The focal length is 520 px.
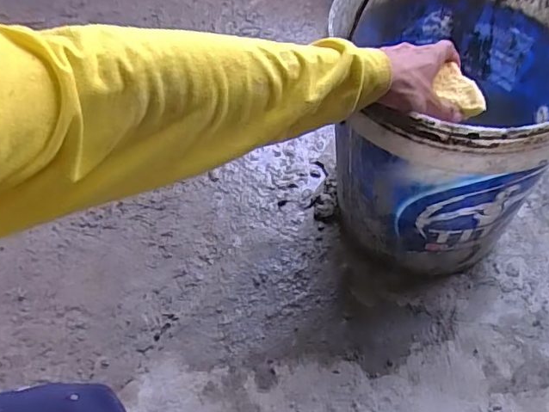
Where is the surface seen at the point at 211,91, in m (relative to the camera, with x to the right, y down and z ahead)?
(-0.040, -0.072, 0.337)

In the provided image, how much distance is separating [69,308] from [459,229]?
0.517 meters

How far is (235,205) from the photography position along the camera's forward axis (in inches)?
31.87

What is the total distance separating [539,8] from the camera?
2.038 feet

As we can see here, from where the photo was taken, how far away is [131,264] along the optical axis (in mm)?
755

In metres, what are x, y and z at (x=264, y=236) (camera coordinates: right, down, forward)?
(-0.014, 0.044, 0.774)

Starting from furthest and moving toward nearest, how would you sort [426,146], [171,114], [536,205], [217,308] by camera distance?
[536,205]
[217,308]
[426,146]
[171,114]

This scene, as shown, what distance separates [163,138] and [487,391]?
1.720ft

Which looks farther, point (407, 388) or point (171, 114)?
point (407, 388)

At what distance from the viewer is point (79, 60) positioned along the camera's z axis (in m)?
0.284

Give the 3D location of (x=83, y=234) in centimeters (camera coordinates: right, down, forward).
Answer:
(-27.4, 4.1, 77.8)

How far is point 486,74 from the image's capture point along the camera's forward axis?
0.735 meters

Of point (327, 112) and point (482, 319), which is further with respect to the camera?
point (482, 319)

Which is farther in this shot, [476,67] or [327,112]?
[476,67]

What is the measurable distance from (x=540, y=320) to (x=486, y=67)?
36.0 centimetres

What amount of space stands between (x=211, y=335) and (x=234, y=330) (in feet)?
0.099

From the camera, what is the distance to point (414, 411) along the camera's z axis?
1.954 ft

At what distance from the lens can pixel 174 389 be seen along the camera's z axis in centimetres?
65.1

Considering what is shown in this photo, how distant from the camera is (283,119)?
1.275 feet

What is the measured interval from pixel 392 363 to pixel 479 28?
45.9 centimetres

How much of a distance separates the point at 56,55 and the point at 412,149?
0.327 m

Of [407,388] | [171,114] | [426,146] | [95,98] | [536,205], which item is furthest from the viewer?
[536,205]

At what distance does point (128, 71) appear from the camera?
29.9 centimetres
